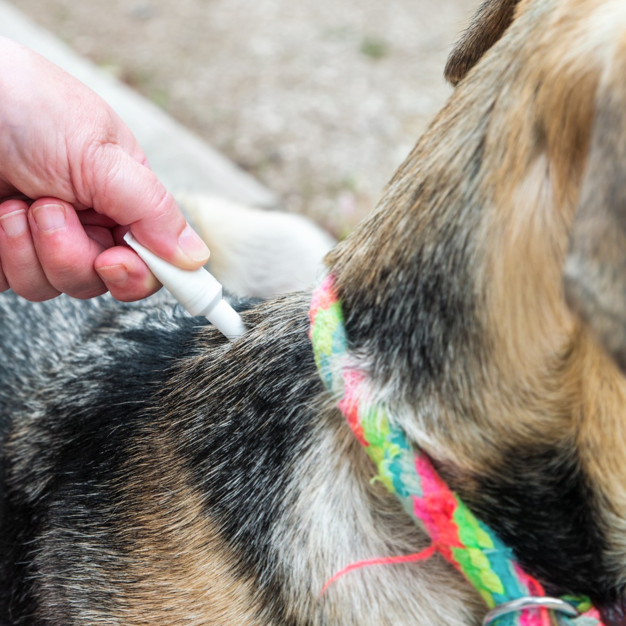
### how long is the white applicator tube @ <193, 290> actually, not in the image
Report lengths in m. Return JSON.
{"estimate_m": 0.068}

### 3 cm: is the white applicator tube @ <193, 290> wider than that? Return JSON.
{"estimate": false}

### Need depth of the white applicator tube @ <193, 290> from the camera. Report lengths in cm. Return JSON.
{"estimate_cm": 43.8}

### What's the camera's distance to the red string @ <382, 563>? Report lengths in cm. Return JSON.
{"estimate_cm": 40.2}

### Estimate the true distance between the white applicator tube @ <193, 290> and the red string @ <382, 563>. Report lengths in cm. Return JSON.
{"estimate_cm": 14.0}

